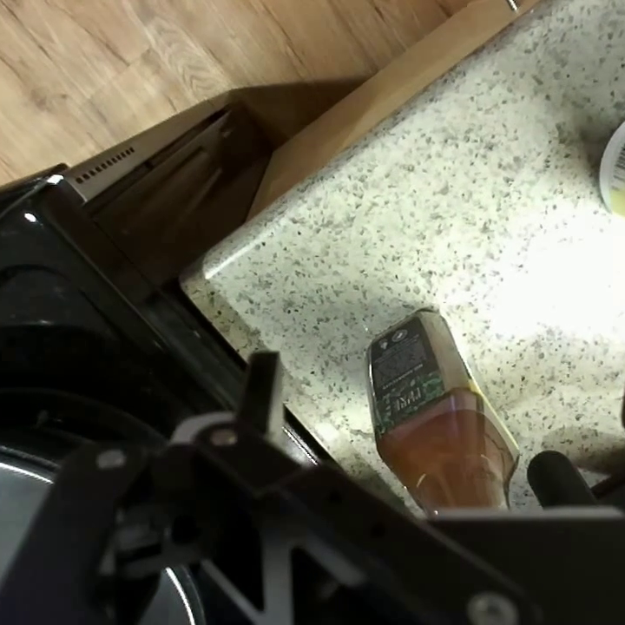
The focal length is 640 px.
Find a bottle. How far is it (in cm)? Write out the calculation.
Location: (444, 441)
Edges: (381, 457), (483, 397)
Span in pixels = √((483 - 381)² + (457 - 397)²) = 118 px
Real span ≈ 6.2 cm
Depth = focal length × real span / span in pixels = 640 × 6.2 / 118 = 33.6 cm
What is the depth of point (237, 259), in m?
0.42
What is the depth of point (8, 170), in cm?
122.1
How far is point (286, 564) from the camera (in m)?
0.10
